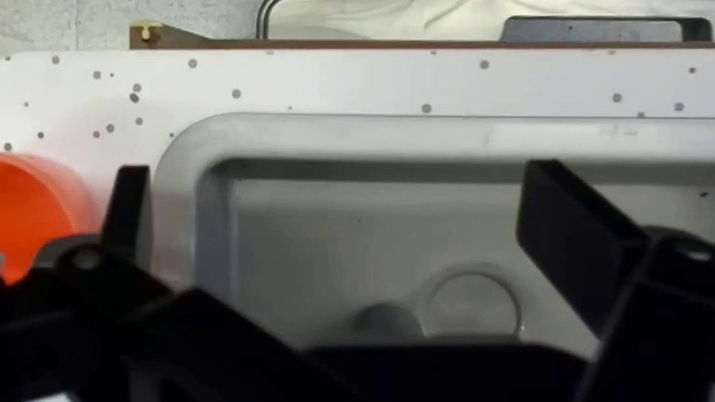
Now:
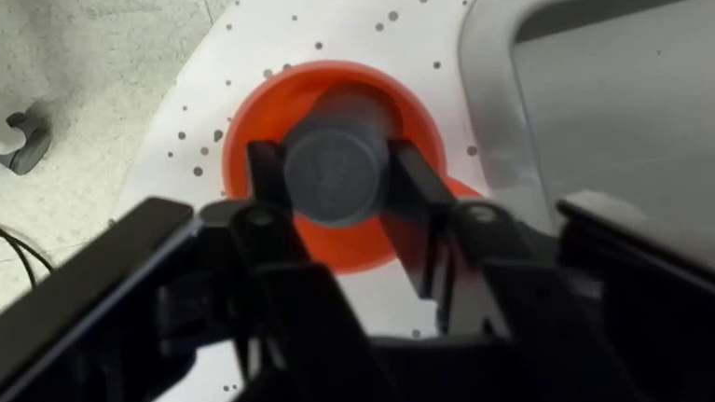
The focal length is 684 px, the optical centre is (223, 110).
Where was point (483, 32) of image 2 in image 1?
[178, 164]
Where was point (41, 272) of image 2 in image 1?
out of view
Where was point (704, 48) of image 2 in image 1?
[395, 228]
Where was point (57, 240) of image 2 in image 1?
out of view
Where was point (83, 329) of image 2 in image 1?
on the gripper
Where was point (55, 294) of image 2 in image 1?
on the gripper
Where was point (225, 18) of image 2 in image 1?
out of view
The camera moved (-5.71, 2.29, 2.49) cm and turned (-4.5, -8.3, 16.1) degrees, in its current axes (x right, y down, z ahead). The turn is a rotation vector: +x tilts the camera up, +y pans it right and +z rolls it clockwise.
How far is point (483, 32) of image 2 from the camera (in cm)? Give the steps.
Match in image 1: (178, 164)
Lens distortion: small
Without the rotation = (178, 164) rotated by (4.5, 8.3, -16.1) degrees = (285, 107)
Parallax in x = 285 - 483 = -198 px
Pixels from centre = 285 - 223 = 62 px
Depth = (focal length · move right - pixels from centre · move ahead) / parallax = (684 · (-5.71) - 62 · 2.49) / (-198) = (-3905.64 - 154.38) / (-198) = -4060.02 / (-198) = 20.5 cm
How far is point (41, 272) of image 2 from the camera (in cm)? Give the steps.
Match in image 1: out of view, so can't triangulate
Estimated depth ≈ 90.3 cm
